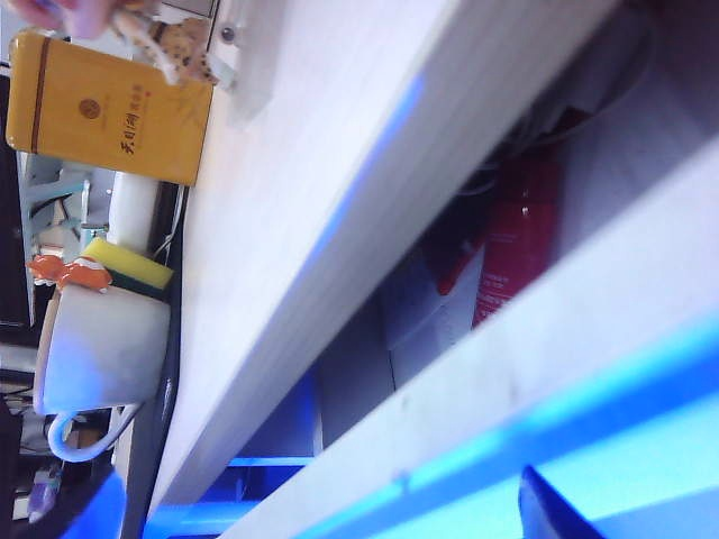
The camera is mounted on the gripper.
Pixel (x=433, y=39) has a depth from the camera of 0.081 metres.
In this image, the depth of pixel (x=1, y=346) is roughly 1.359 metres.
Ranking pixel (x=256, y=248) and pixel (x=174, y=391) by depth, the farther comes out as pixel (x=174, y=391).
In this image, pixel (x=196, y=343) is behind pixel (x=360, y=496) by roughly 0.142 metres.
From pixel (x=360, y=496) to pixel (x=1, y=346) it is 1.562 metres.
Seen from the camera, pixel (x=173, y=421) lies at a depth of 0.321 metres.
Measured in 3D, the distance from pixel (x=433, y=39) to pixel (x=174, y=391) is 0.298 metres.
